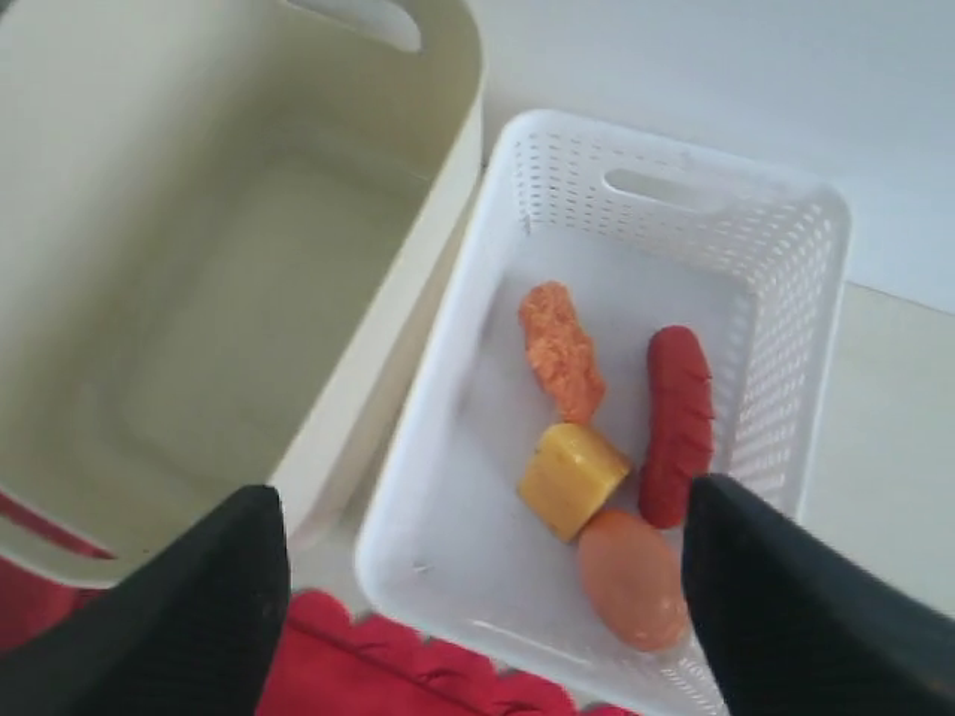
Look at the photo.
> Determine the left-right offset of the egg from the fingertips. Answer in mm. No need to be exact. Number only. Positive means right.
+66
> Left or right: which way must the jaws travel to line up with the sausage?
right
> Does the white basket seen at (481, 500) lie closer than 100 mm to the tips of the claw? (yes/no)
no
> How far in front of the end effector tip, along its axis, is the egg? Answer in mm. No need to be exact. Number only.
149
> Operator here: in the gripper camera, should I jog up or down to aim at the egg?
down
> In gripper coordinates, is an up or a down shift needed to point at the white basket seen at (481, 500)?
down
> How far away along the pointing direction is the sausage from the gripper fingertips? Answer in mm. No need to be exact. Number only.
200
